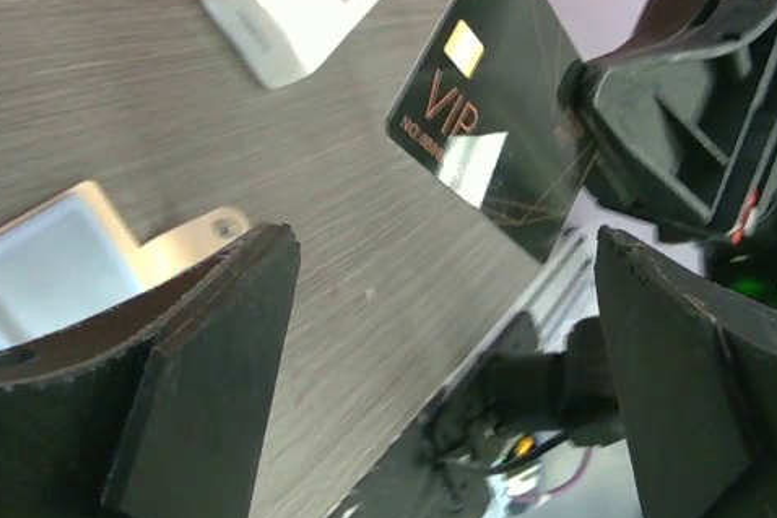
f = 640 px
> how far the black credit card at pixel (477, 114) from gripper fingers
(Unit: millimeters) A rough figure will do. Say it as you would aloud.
Thirty-one millimetres
